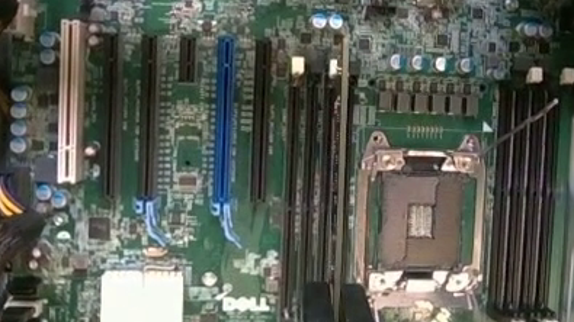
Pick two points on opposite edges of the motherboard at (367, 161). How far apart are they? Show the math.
Real size ≈ 30.8 cm
Edge pixels: (27, 174), (564, 155)
Apparent size = √((564 - 27)² + (174 - 155)²) = 537 px
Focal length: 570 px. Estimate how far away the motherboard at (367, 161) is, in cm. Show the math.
Depth = focal length · real size / apparent size = 570 · 30.8 / 537 = 32.7 cm
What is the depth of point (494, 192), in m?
0.337
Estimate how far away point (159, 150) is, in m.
0.318
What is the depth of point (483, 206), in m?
0.338
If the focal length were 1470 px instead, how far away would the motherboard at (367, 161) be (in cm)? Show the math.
Depth = focal length · real size / apparent size = 1470 · 30.8 / 537 = 84.3 cm
